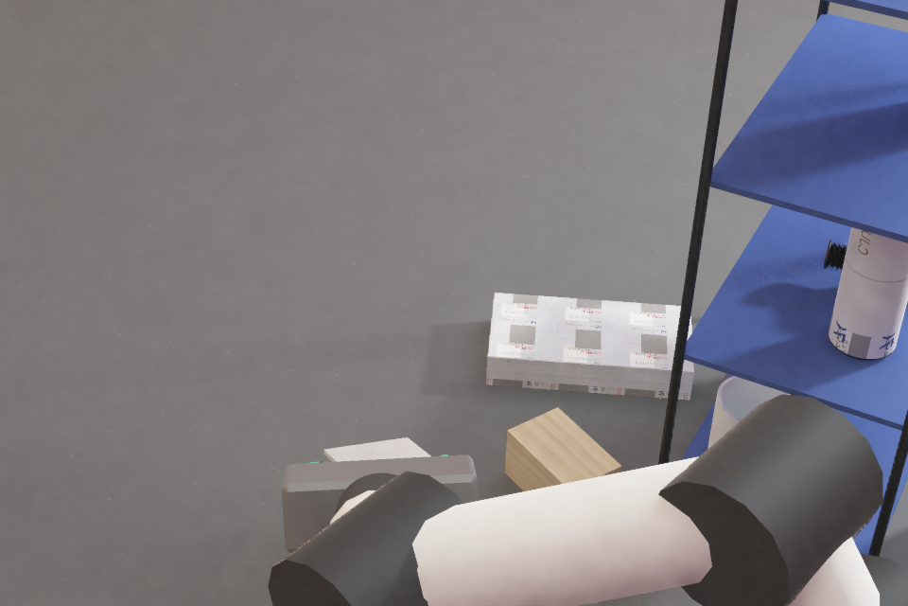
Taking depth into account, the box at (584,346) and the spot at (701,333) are 0.21 m apart.
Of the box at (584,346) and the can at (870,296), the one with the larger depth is the box.
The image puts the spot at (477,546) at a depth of 0.95 m.
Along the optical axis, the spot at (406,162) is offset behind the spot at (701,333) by 0.50 m.
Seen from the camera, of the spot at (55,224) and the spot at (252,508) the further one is the spot at (55,224).
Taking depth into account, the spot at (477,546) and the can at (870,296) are 0.41 m apart.
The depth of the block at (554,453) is 1.31 m.
